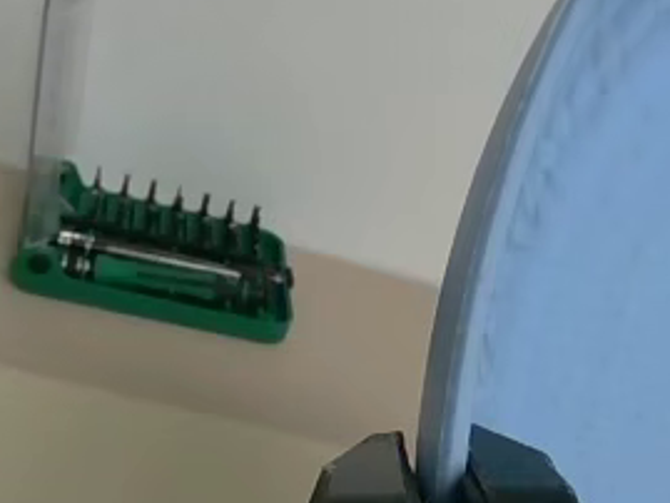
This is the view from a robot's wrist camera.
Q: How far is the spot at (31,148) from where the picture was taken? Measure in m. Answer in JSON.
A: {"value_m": 0.562}
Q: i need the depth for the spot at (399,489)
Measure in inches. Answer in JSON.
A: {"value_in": 3.1}
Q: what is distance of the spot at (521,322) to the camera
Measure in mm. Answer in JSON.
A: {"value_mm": 117}
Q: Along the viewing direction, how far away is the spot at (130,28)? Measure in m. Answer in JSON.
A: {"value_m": 0.581}
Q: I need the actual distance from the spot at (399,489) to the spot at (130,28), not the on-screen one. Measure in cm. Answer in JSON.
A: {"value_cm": 53.5}
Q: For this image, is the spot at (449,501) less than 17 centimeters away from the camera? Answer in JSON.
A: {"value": true}
